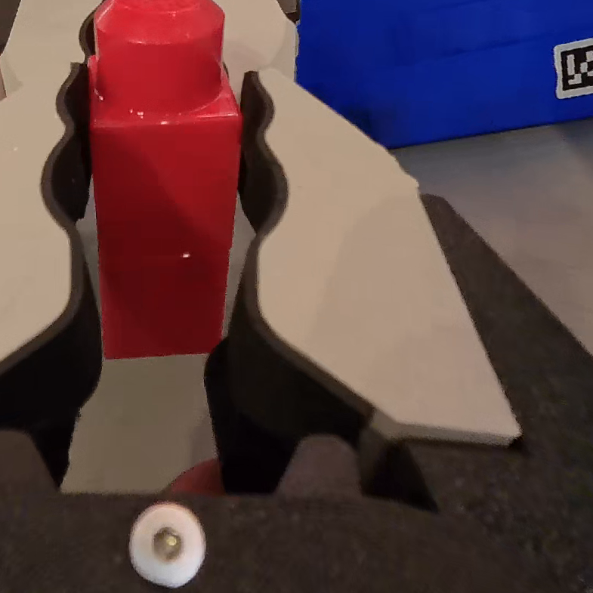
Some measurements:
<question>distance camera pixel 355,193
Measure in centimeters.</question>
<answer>9.5</answer>
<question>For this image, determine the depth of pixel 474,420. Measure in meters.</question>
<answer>0.074</answer>
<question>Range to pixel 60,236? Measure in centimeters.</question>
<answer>7.9</answer>
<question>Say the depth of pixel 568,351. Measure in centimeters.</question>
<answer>8.2</answer>
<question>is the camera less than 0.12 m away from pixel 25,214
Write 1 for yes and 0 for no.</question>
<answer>1</answer>
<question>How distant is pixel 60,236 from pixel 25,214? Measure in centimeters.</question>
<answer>0.7</answer>
